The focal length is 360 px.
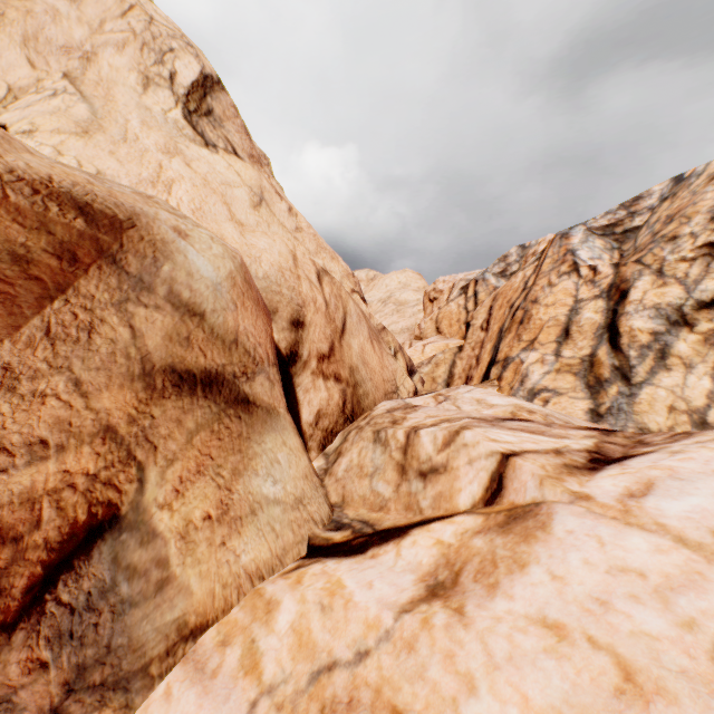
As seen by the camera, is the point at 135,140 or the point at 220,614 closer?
the point at 220,614

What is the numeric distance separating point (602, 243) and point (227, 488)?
19.4 metres

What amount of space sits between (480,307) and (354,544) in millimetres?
24417

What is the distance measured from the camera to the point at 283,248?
8.46 meters

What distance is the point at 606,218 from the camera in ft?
58.6

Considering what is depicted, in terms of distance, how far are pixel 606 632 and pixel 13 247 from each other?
529cm

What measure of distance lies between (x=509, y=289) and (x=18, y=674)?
77.5ft

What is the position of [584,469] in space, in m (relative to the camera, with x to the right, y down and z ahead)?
(2.31, 1.14, 3.63)

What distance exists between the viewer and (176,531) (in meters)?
3.46

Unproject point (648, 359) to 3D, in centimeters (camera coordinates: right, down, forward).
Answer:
(949, 9, 1161)

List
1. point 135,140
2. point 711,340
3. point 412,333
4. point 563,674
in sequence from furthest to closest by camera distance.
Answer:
point 412,333 > point 711,340 > point 135,140 > point 563,674

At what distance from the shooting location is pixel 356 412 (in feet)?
26.9

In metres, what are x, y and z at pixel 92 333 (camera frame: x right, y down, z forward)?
(-2.73, -0.25, 3.67)

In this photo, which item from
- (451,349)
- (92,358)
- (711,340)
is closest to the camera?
(92,358)

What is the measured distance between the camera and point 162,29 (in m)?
9.41

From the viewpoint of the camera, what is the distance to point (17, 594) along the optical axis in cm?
248

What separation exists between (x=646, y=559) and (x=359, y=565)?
7.81 feet

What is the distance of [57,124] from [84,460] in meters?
7.66

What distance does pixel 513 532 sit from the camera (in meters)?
3.05

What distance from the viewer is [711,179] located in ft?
43.8

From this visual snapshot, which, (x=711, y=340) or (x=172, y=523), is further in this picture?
(x=711, y=340)

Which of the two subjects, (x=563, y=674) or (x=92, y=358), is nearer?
(x=563, y=674)

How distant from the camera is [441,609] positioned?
258 cm
